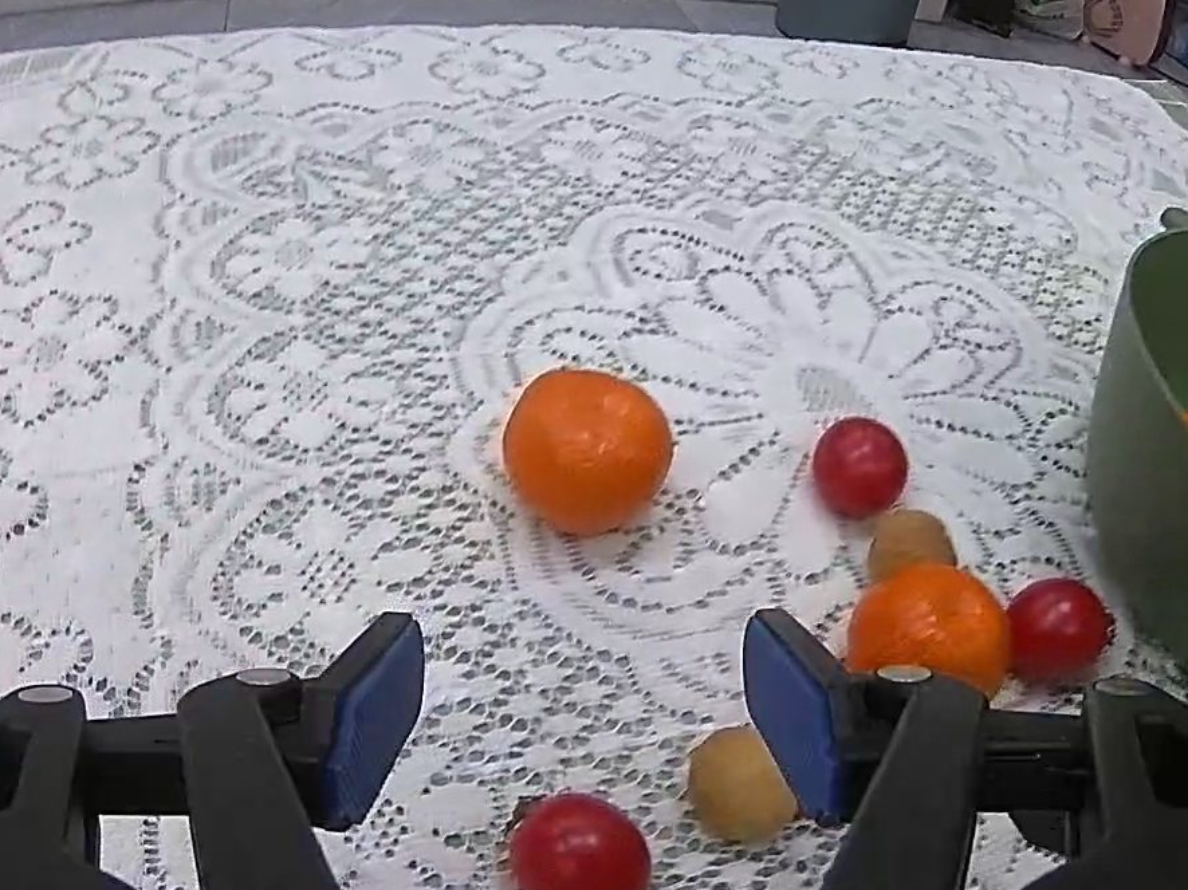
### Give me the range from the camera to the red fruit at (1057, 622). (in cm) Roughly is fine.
25

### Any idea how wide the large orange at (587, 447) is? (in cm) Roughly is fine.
4

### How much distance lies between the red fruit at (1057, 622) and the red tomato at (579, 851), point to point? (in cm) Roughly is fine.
15

